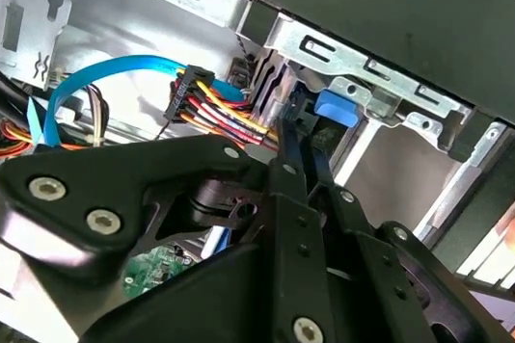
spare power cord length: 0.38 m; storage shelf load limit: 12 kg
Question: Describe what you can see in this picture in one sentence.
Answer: A black gripper reaches into an open metal case holding coloured cables, a blue ribbon-like cable, a green circuit board and a small blue plastic part.

Question: Along its longest axis, how long is the object seen at x=335, y=109?
Answer: 1.7 centimeters.

Question: please estimate depth for the object seen at x=335, y=109
Answer: 14.6 centimeters.

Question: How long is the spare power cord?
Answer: The spare power cord is 0.38 m long.

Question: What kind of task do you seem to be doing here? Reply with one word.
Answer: Disassembly

